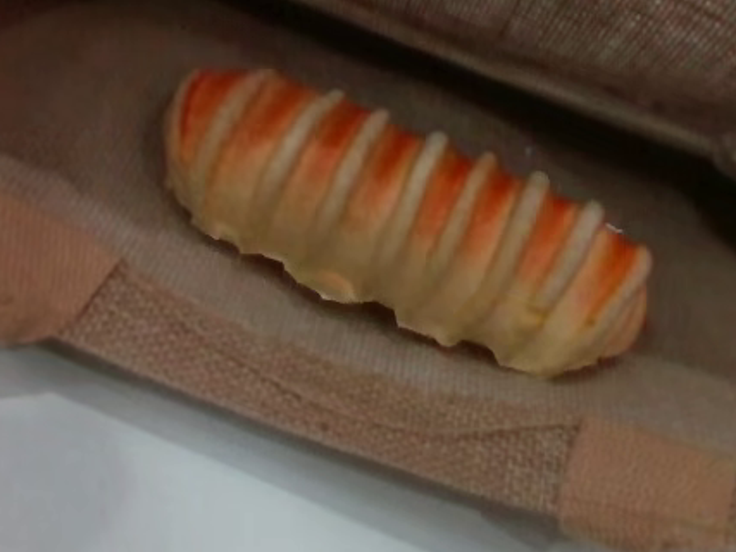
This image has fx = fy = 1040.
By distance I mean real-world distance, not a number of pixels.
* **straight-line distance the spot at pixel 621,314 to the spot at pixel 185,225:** 0.119 meters
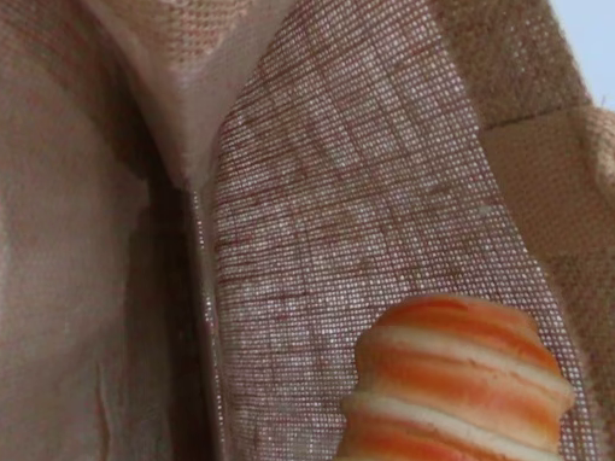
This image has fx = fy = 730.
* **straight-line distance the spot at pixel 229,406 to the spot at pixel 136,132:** 0.128 meters
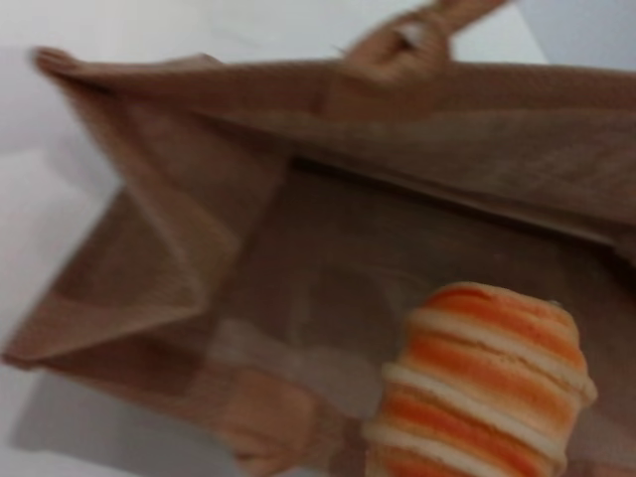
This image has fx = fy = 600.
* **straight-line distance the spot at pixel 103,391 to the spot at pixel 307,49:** 0.311 meters
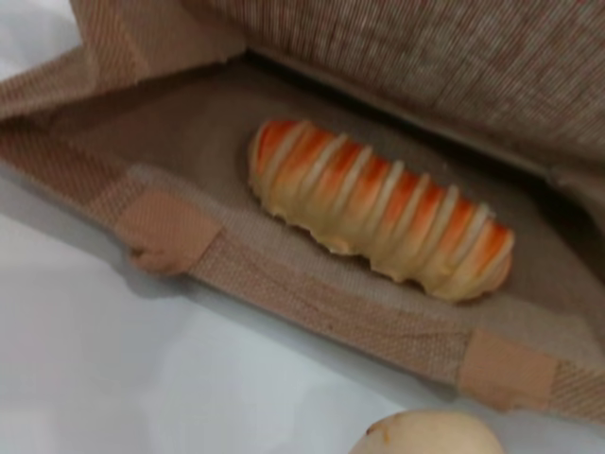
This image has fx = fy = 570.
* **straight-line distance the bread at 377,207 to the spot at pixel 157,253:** 0.102 meters
